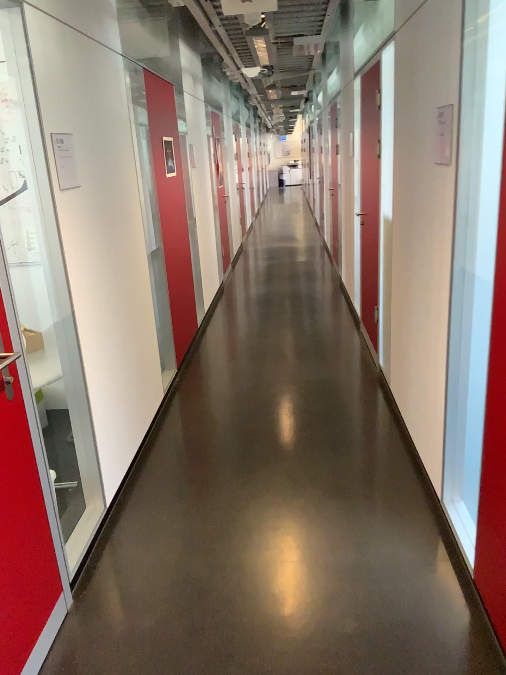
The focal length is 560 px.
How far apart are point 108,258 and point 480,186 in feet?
5.48

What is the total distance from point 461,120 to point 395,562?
168 centimetres

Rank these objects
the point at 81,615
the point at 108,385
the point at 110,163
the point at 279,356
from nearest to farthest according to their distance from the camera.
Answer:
the point at 81,615 → the point at 108,385 → the point at 110,163 → the point at 279,356

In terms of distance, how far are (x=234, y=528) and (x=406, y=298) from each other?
1434 millimetres

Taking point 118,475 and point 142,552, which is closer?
point 142,552

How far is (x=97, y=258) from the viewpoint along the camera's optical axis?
2531 millimetres

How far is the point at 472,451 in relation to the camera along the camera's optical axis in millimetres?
2181

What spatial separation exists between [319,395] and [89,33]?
2.48 m

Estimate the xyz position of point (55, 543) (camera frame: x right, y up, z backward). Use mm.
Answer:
(-706, -735, -2011)

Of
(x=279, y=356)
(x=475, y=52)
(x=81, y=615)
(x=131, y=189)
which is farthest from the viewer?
(x=279, y=356)

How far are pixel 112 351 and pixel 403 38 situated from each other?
83.9 inches

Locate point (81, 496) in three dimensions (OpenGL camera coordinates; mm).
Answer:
(-770, -712, -2529)

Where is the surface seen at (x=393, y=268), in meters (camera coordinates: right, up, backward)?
(0.80, 0.39, -3.21)

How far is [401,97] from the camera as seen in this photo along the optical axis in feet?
9.58

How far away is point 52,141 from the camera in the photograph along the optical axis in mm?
2098

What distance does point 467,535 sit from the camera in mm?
2031

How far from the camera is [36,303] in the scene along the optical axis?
234 cm

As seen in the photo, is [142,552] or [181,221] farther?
[181,221]

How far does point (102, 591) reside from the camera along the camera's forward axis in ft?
7.17

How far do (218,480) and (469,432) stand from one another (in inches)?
49.7

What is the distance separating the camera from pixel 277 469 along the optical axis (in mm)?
2941

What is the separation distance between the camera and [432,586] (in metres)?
2.10
